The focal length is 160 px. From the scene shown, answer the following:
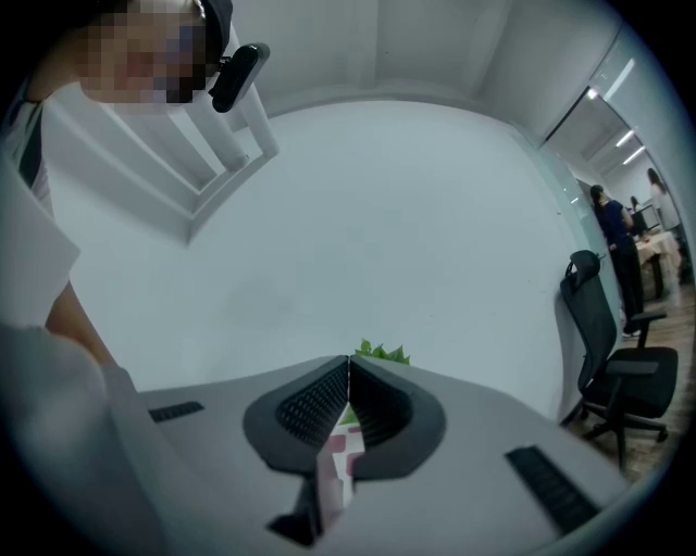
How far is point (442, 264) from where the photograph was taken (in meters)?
0.53

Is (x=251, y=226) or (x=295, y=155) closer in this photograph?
(x=251, y=226)

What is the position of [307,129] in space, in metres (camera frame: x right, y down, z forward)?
(-0.232, -0.849, 0.771)

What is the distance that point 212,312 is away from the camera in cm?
51.9

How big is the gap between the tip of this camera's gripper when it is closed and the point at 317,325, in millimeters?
422

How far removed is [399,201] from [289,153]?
61.5cm

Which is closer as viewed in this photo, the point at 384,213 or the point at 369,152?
the point at 384,213

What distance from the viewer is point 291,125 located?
0.80 m

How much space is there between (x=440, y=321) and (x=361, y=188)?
58.3cm

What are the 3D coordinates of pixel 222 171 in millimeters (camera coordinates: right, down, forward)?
(-717, -594, 722)

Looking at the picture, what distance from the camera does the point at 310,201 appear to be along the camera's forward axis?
24.51 inches

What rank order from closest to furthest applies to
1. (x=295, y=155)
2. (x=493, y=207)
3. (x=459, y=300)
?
1. (x=459, y=300)
2. (x=493, y=207)
3. (x=295, y=155)

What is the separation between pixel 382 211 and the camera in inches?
23.42

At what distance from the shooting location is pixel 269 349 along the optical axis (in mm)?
488

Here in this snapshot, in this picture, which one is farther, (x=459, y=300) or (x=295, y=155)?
(x=295, y=155)

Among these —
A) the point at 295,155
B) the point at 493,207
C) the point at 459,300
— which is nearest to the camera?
the point at 459,300

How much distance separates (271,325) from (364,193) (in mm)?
602

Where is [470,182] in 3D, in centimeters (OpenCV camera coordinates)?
(59.8, -43.9, 62.3)

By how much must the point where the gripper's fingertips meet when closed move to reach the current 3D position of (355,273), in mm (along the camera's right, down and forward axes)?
(35, -54, 434)

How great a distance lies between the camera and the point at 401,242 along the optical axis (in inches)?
22.00

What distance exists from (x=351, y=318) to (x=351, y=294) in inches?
2.99

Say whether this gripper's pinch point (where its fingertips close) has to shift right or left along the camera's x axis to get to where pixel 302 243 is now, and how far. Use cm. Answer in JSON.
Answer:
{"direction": "left", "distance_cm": 15.1}

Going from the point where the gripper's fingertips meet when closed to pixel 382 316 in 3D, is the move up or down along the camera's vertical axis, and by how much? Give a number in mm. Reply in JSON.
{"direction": "down", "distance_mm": 83}

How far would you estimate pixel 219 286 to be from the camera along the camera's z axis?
1.791ft

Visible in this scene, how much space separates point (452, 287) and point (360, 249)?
34.8cm

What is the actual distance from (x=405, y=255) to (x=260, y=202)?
0.64 m

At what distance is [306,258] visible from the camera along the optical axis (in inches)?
22.10
